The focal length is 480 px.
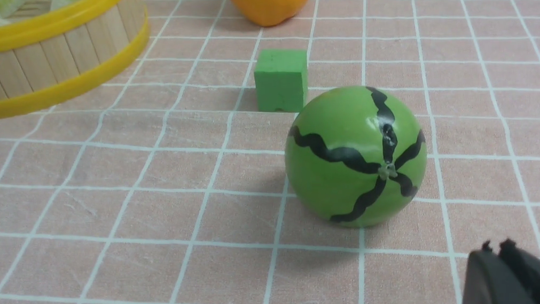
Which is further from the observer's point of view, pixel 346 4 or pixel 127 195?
pixel 346 4

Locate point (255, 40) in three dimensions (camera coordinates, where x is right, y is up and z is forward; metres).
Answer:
(-0.013, 0.100, 0.446)

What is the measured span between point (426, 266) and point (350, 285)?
4.2 cm

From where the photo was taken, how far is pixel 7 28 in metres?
0.354

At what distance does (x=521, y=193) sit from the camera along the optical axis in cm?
28.0

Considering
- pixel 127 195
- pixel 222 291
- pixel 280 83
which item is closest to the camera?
pixel 222 291

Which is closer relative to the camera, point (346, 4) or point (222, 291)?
point (222, 291)

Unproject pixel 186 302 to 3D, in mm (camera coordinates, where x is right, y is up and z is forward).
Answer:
(-42, -77, 249)

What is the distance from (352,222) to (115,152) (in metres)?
0.181

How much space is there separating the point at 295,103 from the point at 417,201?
0.117 meters

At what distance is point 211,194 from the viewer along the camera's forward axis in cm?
30.6

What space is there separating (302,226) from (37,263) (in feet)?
0.488

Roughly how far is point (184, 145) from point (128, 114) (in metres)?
0.062

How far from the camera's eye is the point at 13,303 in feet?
0.854

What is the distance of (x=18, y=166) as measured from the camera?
0.343 metres

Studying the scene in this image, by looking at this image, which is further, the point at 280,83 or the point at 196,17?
the point at 196,17

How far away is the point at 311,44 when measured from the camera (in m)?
0.433

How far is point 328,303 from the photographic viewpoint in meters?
0.239

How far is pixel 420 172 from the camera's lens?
0.784ft

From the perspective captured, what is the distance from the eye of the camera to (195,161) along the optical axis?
329 mm

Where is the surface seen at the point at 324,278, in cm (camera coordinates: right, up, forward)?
(2.8, -6.6, 25.1)

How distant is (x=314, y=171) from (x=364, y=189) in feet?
0.084

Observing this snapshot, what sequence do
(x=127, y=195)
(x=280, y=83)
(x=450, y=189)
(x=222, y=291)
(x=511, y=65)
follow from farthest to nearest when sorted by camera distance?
(x=511, y=65)
(x=280, y=83)
(x=127, y=195)
(x=450, y=189)
(x=222, y=291)
